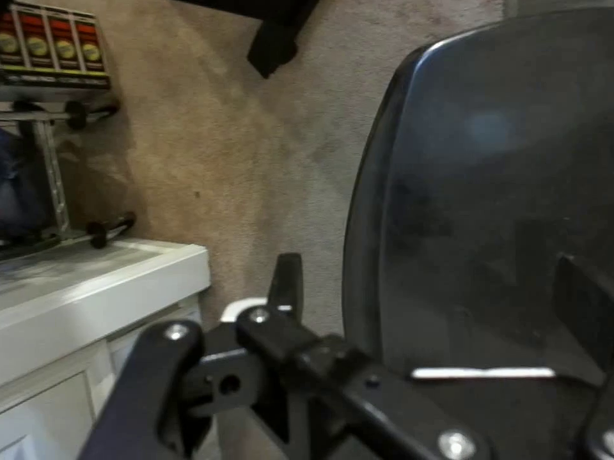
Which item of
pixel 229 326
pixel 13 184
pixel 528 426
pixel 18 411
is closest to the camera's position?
pixel 528 426

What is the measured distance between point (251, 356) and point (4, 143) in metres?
1.609

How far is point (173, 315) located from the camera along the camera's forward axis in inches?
55.84

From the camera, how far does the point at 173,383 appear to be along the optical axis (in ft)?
0.312

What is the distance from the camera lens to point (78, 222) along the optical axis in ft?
5.791

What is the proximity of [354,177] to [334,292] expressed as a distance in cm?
31.3

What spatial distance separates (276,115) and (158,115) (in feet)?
1.395

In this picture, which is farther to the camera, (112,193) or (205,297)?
(112,193)

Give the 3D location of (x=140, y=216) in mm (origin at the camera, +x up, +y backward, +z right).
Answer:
(43, -1575, -538)

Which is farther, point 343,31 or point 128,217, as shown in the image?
point 128,217

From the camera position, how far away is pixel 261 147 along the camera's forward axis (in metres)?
1.255

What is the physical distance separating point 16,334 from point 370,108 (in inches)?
34.10

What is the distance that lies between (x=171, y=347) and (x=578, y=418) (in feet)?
0.271

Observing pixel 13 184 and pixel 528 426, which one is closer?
pixel 528 426

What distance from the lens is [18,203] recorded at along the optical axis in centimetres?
148.1

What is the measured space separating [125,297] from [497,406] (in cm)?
120.4

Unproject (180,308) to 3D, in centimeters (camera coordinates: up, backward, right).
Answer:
(-23.5, -144.2, -37.6)

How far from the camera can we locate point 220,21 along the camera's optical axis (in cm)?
123.7

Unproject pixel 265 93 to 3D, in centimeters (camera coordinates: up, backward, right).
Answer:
(34.9, -121.3, -10.5)

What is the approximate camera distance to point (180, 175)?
1.434 m

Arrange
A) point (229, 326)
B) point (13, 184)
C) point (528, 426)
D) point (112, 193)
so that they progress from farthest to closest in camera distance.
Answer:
point (112, 193), point (13, 184), point (229, 326), point (528, 426)

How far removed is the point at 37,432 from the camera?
1033mm

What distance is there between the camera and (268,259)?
1324 mm
